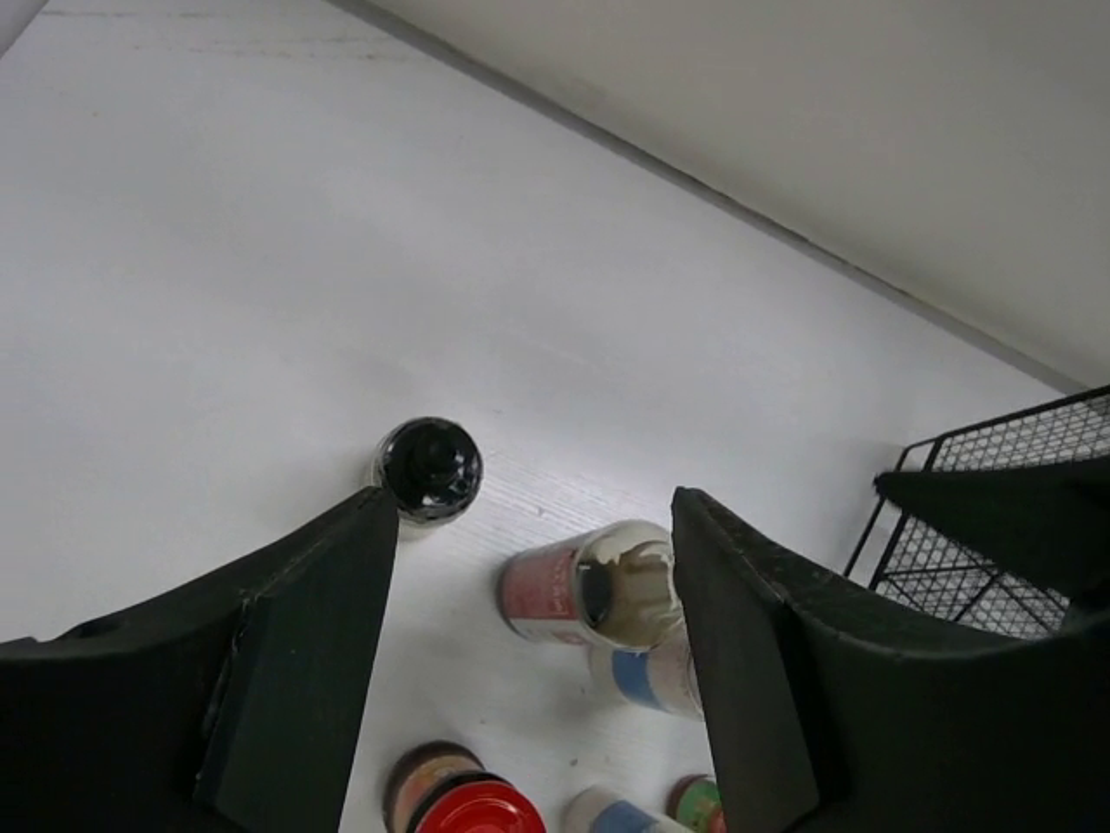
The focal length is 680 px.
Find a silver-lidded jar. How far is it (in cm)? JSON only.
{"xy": [425, 460], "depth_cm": 35.7}
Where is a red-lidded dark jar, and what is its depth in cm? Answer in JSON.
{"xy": [441, 790], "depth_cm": 31.9}
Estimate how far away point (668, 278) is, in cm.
59.2
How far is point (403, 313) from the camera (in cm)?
50.2
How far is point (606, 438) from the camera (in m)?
0.533
